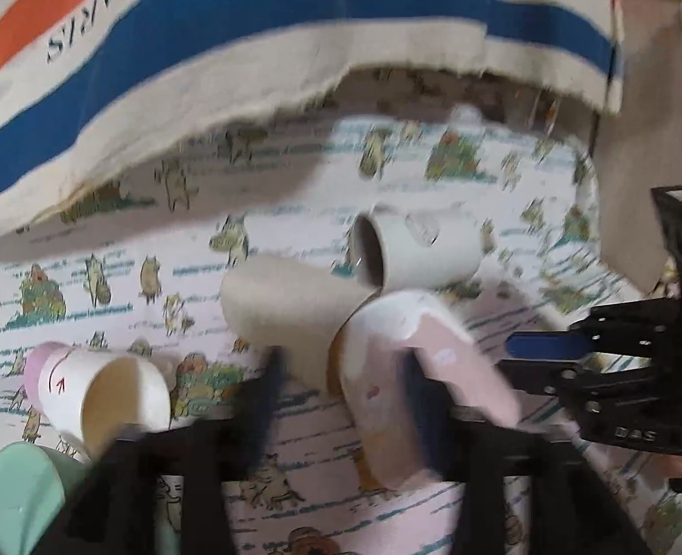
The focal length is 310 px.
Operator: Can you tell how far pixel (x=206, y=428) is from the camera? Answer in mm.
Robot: 72 mm
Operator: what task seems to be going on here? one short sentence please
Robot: a gripper seems to be reaching in to pick up one of the cups lying on the patterned cloth.
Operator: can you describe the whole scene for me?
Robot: several cup-like objects in white, beige, pink and pale green are lying on a white cloth printed with little cartoon animals and bushes. a striped fabric in white, blue and orange hangs across the top, with some lettering on it. dark, blurry gripper jaws reach in from the bottom, and another black device with a blue pad sticks in from the right.
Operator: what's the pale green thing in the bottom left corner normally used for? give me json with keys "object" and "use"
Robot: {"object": "cup", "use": "holding drinks"}
